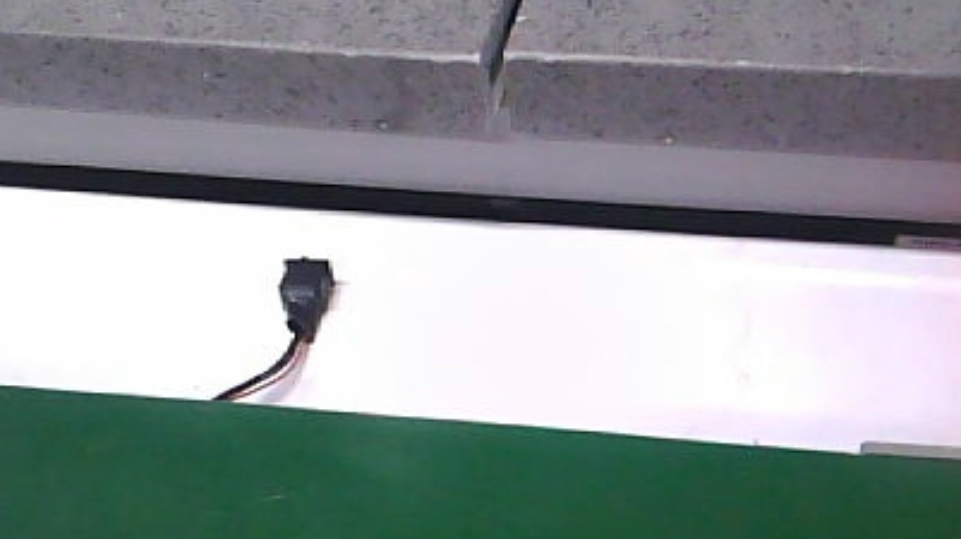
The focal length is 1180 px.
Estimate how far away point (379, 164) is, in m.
0.55
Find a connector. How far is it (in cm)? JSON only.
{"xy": [305, 288], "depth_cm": 50.5}
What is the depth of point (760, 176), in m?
0.52
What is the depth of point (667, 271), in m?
0.52
